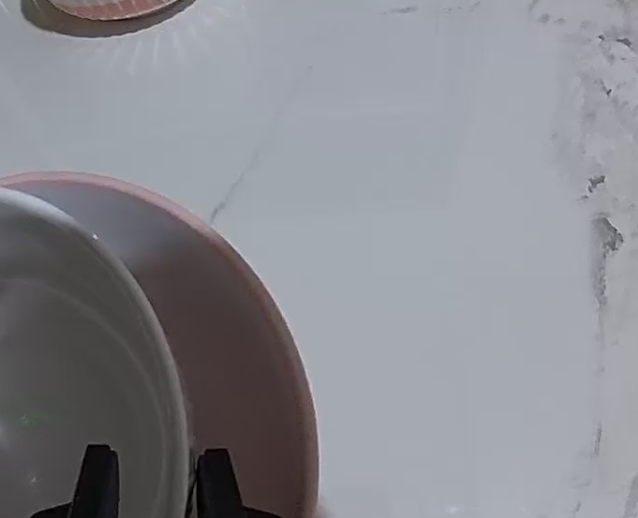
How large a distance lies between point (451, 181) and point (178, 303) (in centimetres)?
14.2

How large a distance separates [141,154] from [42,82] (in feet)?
0.270

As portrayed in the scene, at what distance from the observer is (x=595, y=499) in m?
0.176

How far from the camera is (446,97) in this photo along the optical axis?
248mm

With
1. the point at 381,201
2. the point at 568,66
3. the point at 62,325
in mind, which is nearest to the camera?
the point at 62,325

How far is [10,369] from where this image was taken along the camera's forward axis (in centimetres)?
14.3

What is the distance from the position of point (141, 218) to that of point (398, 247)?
4.53 inches

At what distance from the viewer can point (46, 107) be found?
25.5 centimetres

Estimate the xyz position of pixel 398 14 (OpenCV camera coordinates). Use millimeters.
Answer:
(46, -122, 272)

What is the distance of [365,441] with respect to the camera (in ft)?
0.612

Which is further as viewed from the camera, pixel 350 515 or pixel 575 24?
pixel 575 24

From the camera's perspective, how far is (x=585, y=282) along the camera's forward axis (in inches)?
8.26

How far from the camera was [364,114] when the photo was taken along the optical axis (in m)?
0.244

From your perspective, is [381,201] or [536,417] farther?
[381,201]

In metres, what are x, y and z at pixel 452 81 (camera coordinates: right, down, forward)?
(0.065, -0.080, 0.252)

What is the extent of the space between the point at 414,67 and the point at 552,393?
0.151 m

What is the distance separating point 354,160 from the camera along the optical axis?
234 mm
